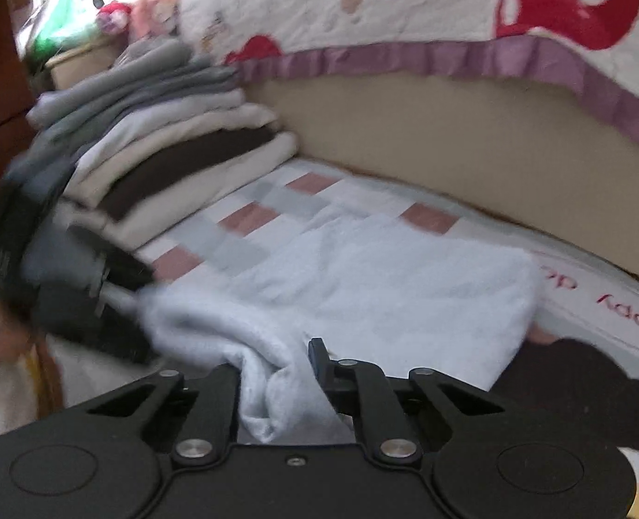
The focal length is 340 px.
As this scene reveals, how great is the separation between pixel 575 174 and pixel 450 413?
38.0cm

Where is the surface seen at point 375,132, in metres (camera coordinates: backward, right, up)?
(-0.488, 0.086, 0.190)

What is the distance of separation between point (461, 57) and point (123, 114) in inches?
16.78

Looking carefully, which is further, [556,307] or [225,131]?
[225,131]

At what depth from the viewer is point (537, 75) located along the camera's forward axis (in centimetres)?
23.5

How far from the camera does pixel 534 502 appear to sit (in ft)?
0.116

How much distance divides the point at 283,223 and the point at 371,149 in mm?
191

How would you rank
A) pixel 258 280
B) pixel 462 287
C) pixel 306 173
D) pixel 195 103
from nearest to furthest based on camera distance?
pixel 462 287 → pixel 258 280 → pixel 195 103 → pixel 306 173

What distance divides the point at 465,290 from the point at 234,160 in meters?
0.416

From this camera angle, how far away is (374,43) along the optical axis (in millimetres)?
392

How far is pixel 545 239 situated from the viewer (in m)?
0.362

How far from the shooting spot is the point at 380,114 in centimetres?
46.4

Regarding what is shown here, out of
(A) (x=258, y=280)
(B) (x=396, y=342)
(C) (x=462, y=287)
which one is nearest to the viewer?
(B) (x=396, y=342)

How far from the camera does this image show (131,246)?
420 millimetres

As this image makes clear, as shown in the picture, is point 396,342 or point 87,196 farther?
point 87,196

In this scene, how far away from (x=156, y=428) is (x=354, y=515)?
45 millimetres

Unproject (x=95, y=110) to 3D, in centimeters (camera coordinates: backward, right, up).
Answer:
(-34.2, -28.1, 19.6)

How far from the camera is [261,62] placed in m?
0.549

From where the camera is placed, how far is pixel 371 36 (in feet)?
1.273

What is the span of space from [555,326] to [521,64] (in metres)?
0.242

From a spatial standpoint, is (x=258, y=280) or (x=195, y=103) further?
(x=195, y=103)

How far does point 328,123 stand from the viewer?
541 mm

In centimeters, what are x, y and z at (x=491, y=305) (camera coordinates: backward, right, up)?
(-26.4, 14.6, -3.7)
